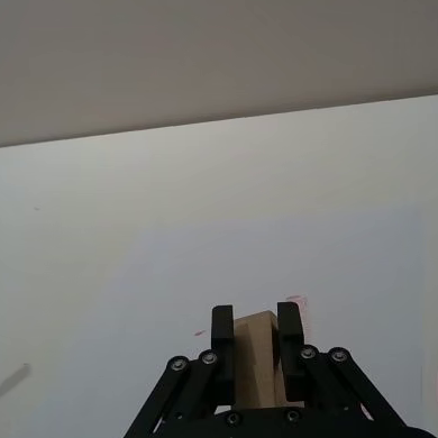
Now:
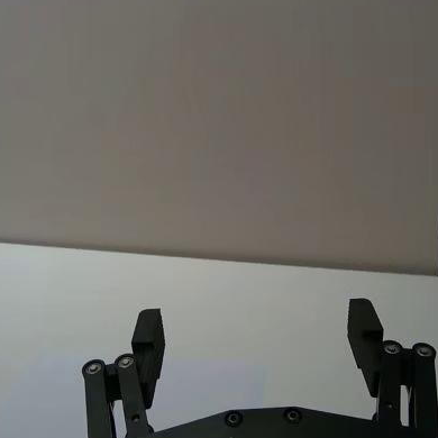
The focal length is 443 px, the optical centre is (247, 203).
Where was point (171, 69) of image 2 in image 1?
out of view
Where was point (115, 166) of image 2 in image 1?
[202, 31]
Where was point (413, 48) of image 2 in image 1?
out of view
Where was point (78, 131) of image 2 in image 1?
out of view
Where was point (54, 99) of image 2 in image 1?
out of view
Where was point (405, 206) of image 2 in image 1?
out of view
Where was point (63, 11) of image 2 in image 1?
out of view
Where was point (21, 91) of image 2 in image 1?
out of view
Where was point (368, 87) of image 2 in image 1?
out of view
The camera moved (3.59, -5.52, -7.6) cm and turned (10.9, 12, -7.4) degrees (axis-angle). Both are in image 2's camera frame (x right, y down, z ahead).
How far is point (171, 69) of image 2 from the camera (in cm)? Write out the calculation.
In image 1: out of view, so can't triangulate
Estimated depth: about 46.1 cm
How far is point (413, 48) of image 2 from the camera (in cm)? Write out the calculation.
In image 1: out of view, so can't triangulate
Estimated depth: about 38.5 cm
